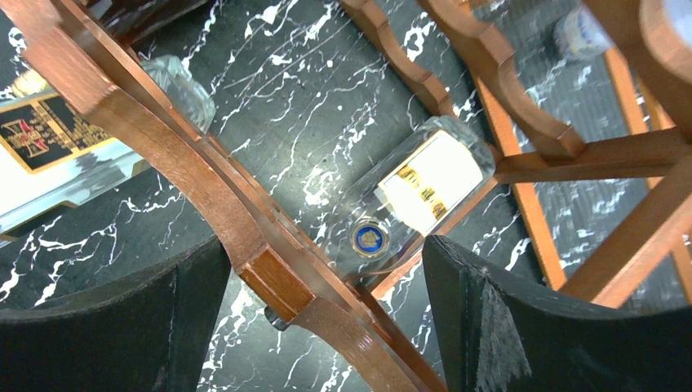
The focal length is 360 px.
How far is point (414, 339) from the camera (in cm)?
40.6
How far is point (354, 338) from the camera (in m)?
0.141
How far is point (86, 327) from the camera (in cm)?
6.5
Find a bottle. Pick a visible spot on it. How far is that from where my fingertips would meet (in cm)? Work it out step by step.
Where the fingertips would meet: at (327, 241), depth ≈ 14.9 cm
Bottle: at (433, 171), depth ≈ 31.4 cm
Forward = object depth - fingertip depth = 31.4 - 14.9 = 16.5 cm
Right of the fingertips ≈ 8.5 cm
Down from the fingertips ≈ -4.2 cm
Total distance = sqrt(forward^2 + right^2 + down^2) = sqrt(16.5^2 + 8.5^2 + (-4.2)^2) = 19.0 cm
